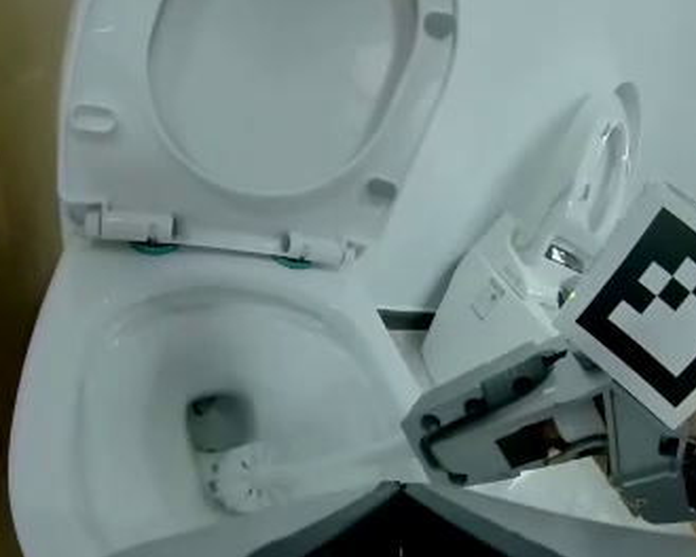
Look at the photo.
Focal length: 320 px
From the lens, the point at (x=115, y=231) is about 291 mm away.
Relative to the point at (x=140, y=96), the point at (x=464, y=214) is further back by 589 mm.
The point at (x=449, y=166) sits 719 mm from the camera.
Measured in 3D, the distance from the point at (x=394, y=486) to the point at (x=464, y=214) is 837 mm.
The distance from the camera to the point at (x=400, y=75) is 323 mm.
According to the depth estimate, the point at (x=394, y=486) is 89 mm from the camera.
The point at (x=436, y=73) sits 330 mm from the camera.
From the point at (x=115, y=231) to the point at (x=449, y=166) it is 666 mm.
